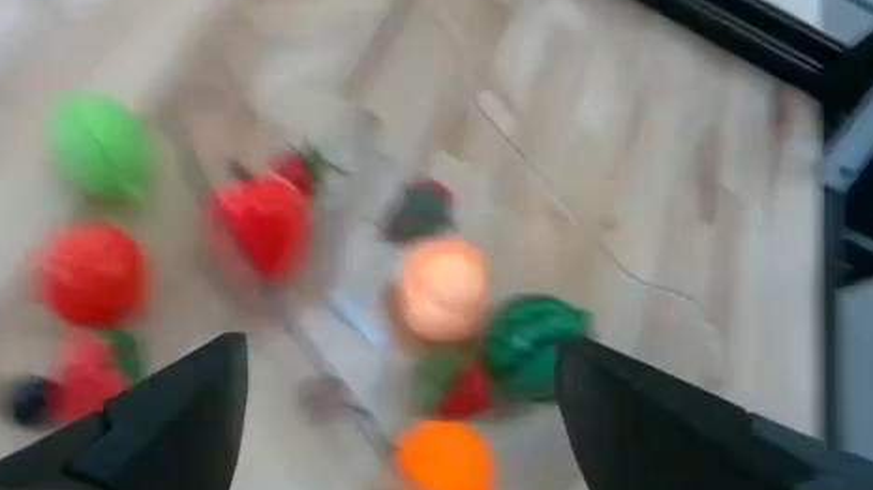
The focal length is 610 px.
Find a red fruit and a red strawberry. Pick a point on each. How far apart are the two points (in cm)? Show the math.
Red fruit: at (91, 263), depth ≈ 29.5 cm
Red strawberry: at (466, 400), depth ≈ 32.8 cm
Gap in the image plane ≈ 20.3 cm
Depth gap = 32.8 - 29.5 = 3.3 cm
Distance = √(gap in the image plane² + depth gap²) = √(20.3² + 3.3²) = 20.6 cm
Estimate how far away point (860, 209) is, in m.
0.633
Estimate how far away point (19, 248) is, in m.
0.329
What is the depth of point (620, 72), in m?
0.523
